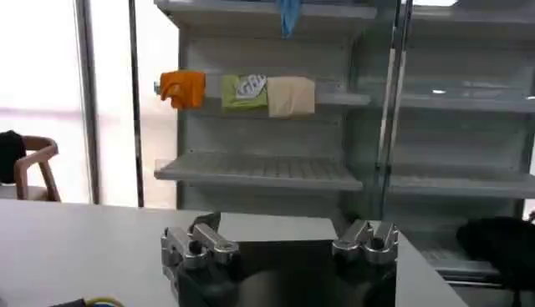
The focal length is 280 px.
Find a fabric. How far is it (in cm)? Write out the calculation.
Location: (182, 83)
Edges: (160, 90), (204, 90)
Apparent size = 204 − 160 = 44 px
Physical size ≈ 18.4 cm
Distance = focal length × physical size / apparent size = 280 × 18.4 / 44 = 117.1 cm
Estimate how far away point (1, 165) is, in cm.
157.9
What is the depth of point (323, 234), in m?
0.581
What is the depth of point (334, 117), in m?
1.494
